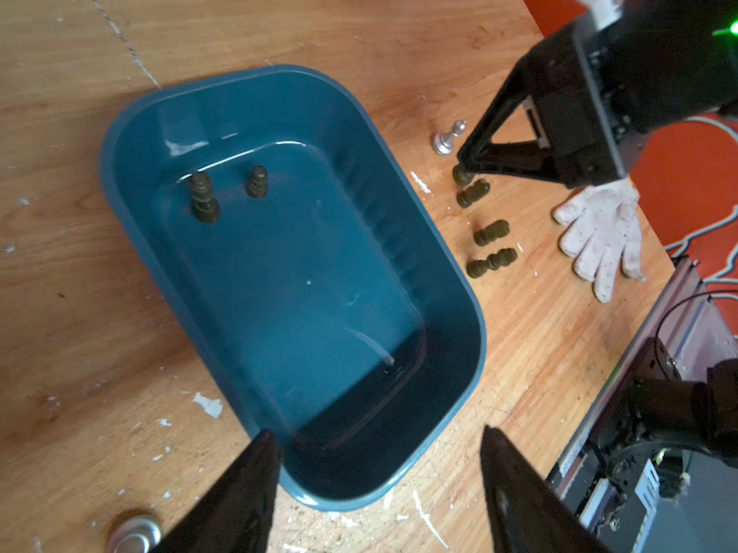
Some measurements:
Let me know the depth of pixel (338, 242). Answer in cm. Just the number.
26.2
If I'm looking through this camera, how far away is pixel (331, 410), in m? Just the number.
0.232
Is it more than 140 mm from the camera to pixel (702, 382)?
Yes
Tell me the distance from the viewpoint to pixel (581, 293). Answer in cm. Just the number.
38.1
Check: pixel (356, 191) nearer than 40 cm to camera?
Yes
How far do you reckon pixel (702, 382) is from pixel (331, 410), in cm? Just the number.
39.7
